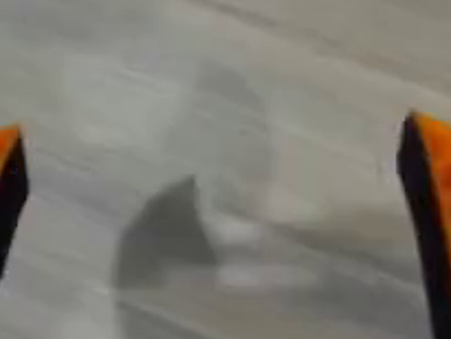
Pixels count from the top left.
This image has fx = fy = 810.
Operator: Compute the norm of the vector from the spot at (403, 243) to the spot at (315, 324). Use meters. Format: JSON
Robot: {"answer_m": 0.06}
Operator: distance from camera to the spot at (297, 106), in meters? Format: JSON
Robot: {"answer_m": 0.39}
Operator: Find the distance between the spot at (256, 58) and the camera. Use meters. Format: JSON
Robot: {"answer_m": 0.39}
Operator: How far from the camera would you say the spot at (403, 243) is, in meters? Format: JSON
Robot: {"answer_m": 0.38}
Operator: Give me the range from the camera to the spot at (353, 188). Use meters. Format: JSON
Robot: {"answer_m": 0.39}
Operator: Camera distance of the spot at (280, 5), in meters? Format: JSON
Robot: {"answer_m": 0.39}
